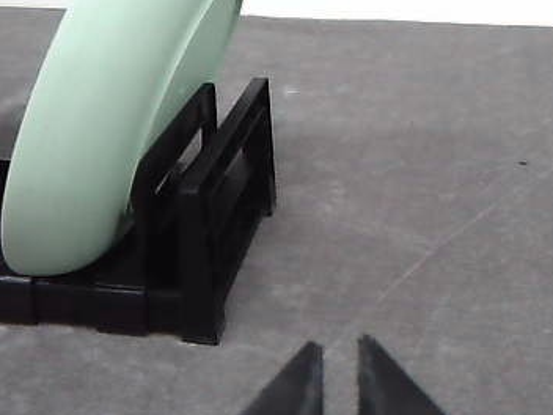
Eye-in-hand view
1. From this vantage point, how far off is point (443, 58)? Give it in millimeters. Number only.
601
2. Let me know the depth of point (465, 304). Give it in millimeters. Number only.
326
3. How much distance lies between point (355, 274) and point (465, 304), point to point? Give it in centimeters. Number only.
5.6
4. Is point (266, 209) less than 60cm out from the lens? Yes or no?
yes
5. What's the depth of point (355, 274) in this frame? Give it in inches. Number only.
13.8
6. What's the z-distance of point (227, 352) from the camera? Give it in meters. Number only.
0.308
